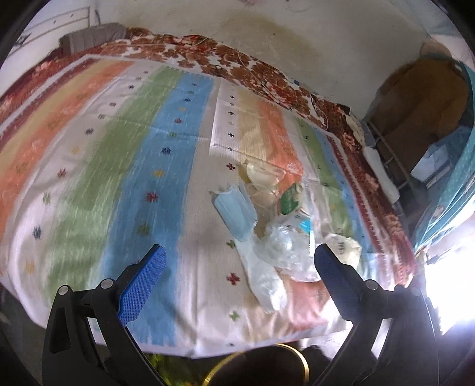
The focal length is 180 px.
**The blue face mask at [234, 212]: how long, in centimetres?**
About 8.9 centimetres.

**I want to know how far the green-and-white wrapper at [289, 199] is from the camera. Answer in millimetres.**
The green-and-white wrapper at [289, 199] sits about 312 millimetres away.

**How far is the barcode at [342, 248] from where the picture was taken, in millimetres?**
It's 354 millimetres away.

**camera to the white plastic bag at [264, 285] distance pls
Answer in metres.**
Estimated at 0.255 metres.

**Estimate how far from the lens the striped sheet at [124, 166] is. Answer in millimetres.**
I'd estimate 280 millimetres.

